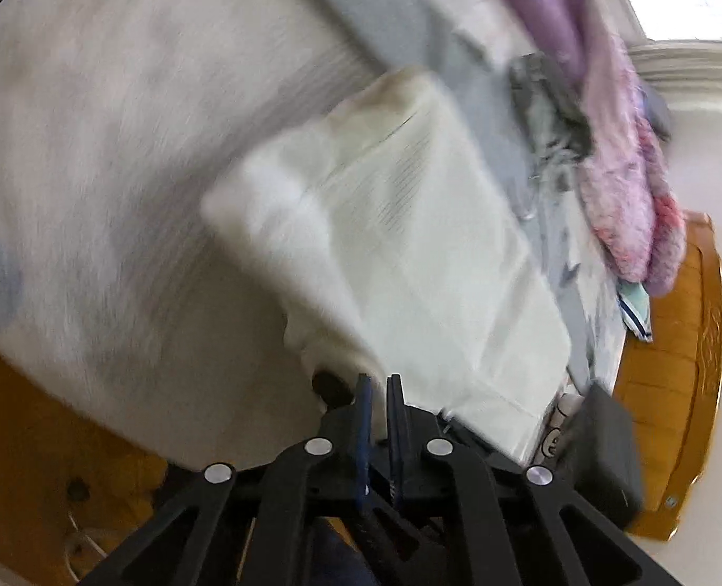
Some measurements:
### From the camera, how far is the spot at x=324, y=470, in inches? A rough figure will do. Leave out the unit.
3

### Give the depth of the spot at x=649, y=285 relative to the camera. Answer in inches. A rough figure will do. Leave out the unit.
35

### Pick the nearer of the spot at x=431, y=491 and the spot at x=626, y=313.
spot at x=431, y=491

